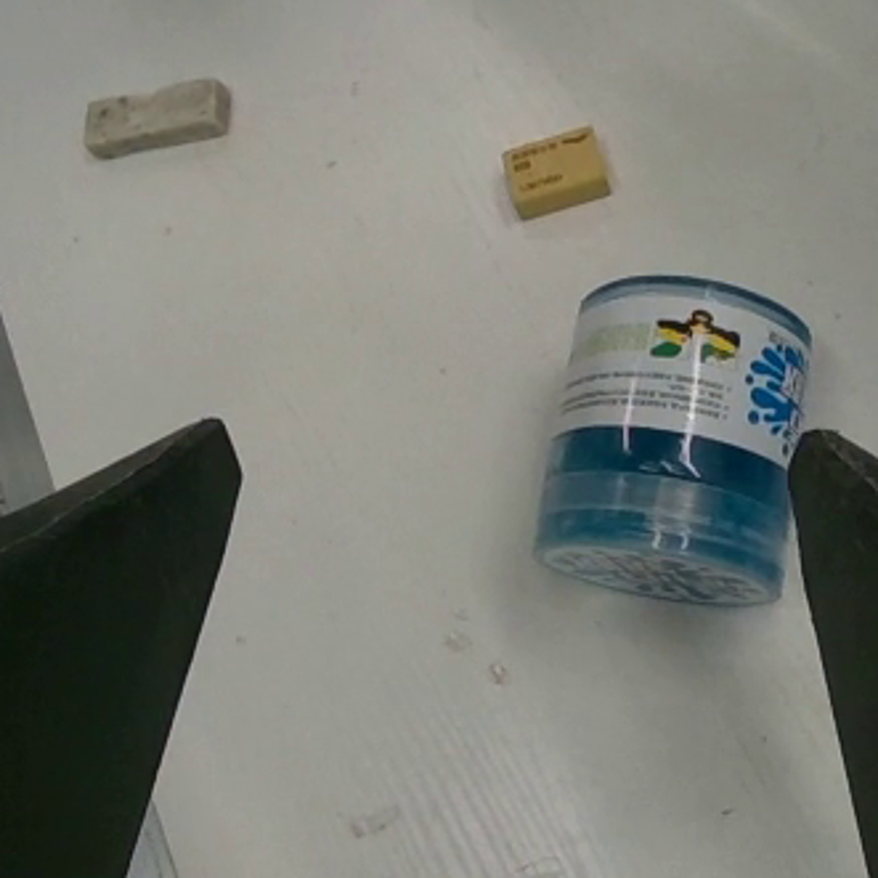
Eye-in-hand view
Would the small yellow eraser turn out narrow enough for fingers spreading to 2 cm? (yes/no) No.
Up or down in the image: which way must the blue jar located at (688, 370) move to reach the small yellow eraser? Up.
